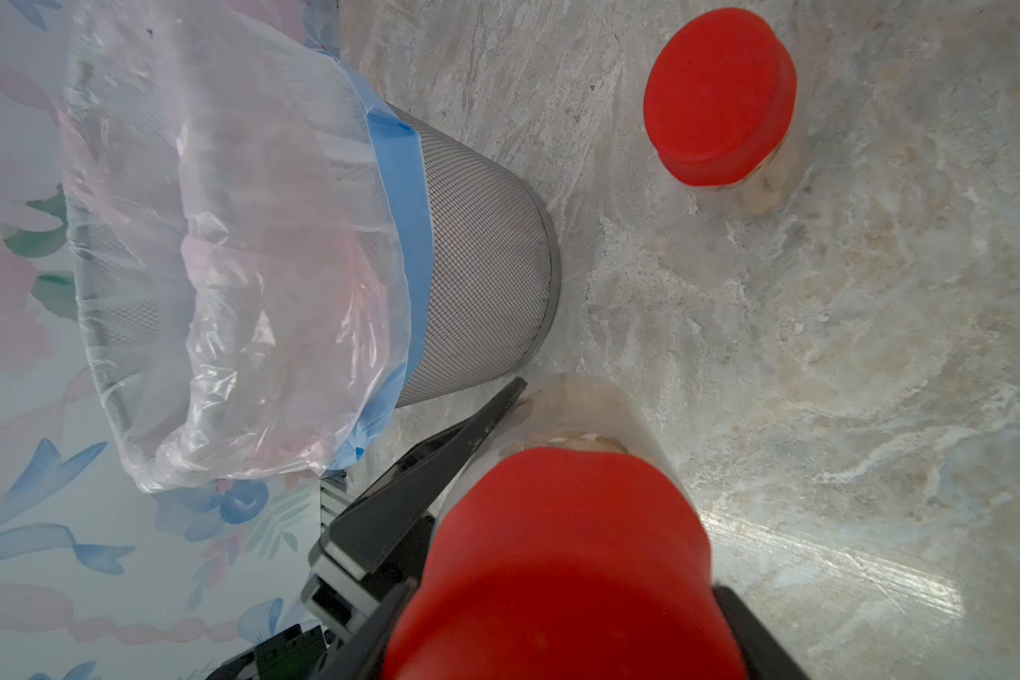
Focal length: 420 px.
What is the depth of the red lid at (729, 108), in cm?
20.3
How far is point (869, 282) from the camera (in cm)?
27.9
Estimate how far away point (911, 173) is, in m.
0.264
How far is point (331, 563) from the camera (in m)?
0.138
